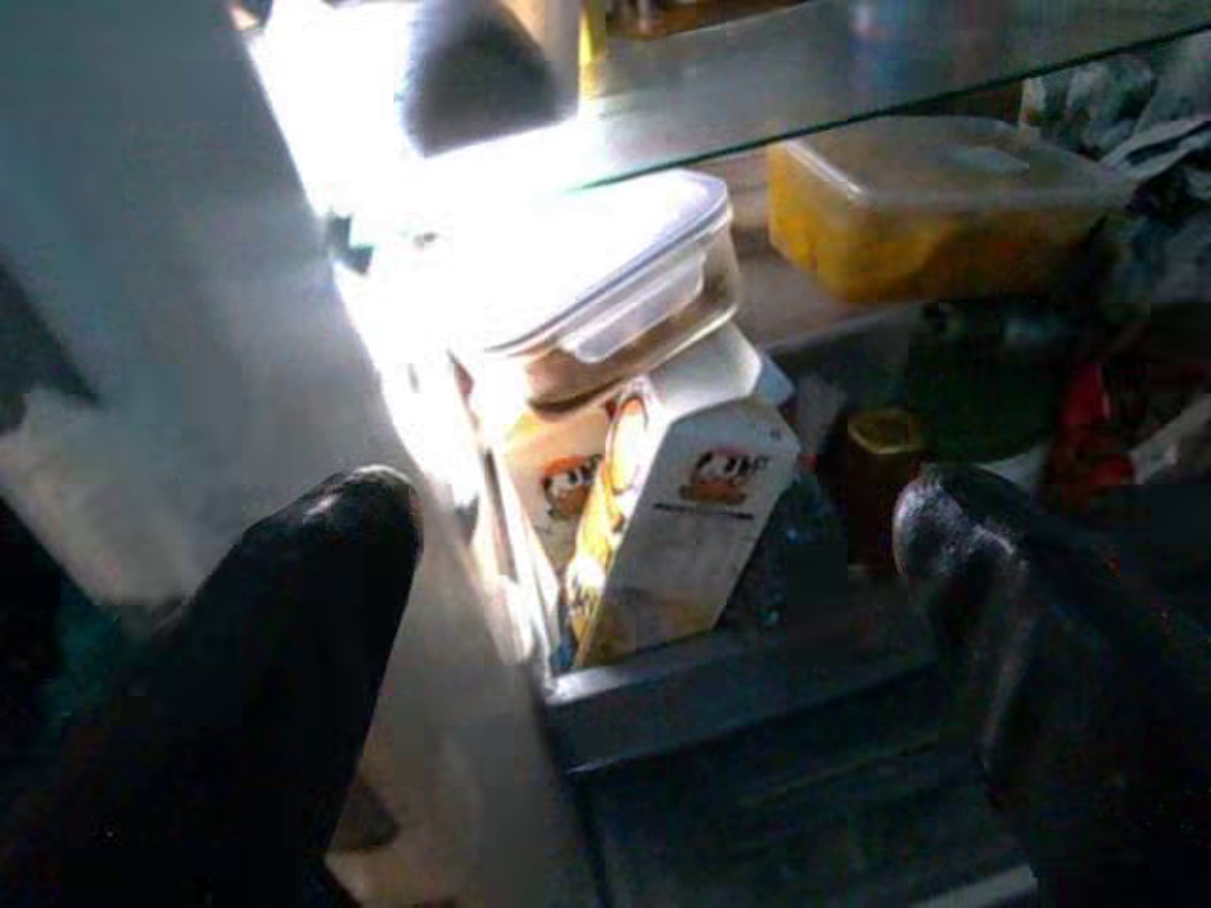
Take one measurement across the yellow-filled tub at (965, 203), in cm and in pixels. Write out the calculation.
True span ≈ 17.6 cm
Edge pixels: (767, 219), (1130, 191)
Span in pixels = sqrt((1130 - 767)^2 + (219 - 191)^2) = 364 px
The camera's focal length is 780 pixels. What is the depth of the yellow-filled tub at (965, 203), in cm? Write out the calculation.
Depth = focal length * true span / span in pixels = 780 * 17.6 / 364 = 37.7 cm
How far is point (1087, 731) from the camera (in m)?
0.065
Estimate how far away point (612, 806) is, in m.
0.465
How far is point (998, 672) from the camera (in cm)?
7.7
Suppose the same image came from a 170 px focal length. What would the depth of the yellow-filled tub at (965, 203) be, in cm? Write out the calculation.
Depth = focal length * true span / span in pixels = 170 * 17.6 / 364 = 8.2 cm
